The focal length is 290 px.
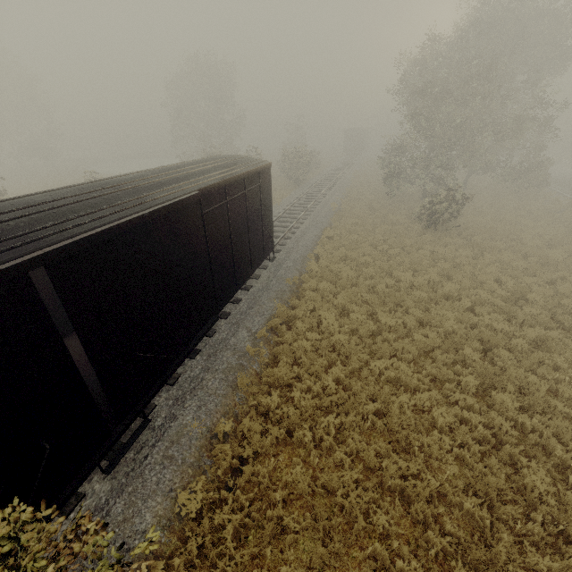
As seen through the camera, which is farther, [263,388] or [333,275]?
[333,275]

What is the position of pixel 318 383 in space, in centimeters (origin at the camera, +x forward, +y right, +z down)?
(821, 94, 281)

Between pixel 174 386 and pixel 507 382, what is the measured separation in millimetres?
9414

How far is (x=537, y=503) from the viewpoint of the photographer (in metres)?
5.64

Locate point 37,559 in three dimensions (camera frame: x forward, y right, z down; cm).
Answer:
(255, -222, 245)

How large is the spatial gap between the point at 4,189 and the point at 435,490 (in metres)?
28.3

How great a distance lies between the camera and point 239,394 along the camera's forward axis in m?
7.88

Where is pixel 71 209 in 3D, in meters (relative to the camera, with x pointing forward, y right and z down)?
(4.75, -3.57, -1.27)

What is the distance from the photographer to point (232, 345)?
934cm

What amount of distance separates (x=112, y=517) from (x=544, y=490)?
28.7 ft

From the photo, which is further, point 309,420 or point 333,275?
point 333,275

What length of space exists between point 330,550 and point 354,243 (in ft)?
47.4

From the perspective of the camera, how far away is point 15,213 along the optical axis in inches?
172

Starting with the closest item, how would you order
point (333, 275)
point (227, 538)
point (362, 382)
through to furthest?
1. point (227, 538)
2. point (362, 382)
3. point (333, 275)

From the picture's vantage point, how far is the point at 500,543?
15.7 feet

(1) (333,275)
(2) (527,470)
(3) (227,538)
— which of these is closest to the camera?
(3) (227,538)

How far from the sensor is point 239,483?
20.5 ft

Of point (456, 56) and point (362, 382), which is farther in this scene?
point (456, 56)

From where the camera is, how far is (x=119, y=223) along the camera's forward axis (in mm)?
4621

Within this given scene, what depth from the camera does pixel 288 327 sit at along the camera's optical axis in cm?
1077

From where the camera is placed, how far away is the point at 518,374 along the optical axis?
8.09m
